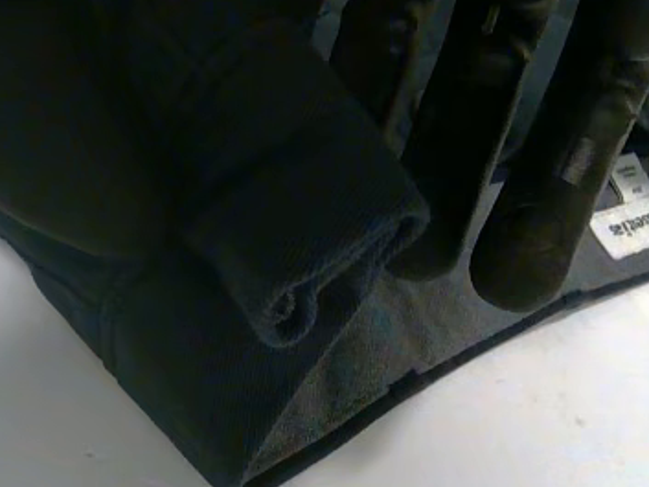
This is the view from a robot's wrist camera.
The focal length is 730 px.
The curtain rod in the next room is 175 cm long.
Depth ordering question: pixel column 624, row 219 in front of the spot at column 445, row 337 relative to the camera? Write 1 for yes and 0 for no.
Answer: 0
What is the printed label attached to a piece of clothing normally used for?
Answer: It normally shows information such as the brand, size or care instructions.
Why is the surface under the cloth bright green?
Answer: It isn't green; it's white.
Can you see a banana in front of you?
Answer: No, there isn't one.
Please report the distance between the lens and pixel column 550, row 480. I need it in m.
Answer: 0.181
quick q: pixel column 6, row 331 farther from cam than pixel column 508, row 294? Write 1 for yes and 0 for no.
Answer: 1
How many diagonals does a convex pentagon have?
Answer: A convex pentagon has five diagonals.
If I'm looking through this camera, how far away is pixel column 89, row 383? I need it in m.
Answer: 0.144
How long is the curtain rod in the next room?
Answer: 175 cm
